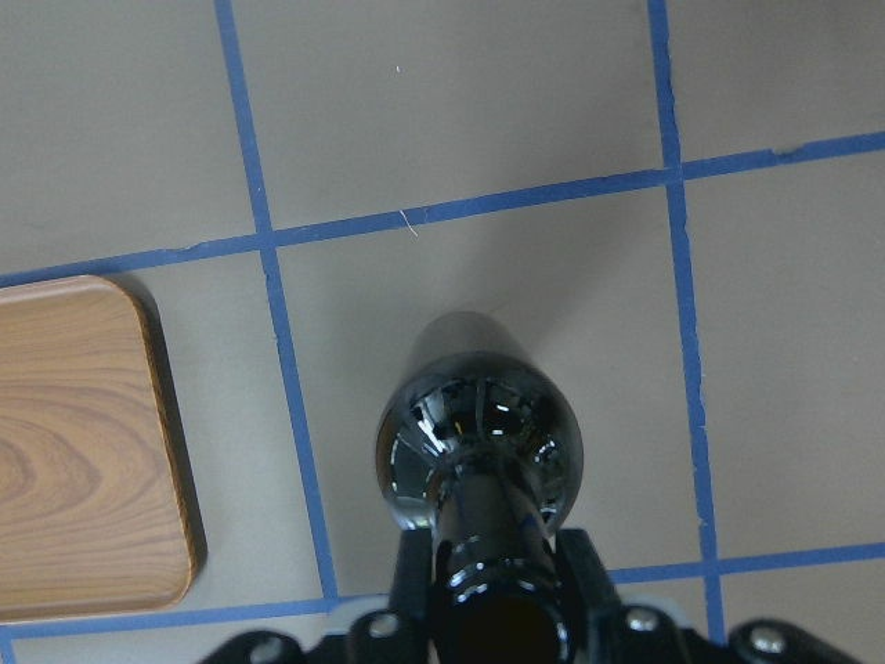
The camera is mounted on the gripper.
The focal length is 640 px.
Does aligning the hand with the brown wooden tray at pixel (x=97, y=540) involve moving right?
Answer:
no
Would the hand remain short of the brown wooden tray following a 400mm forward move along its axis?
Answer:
no
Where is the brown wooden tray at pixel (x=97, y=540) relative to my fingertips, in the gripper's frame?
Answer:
left 246mm, then down 111mm, then forward 258mm
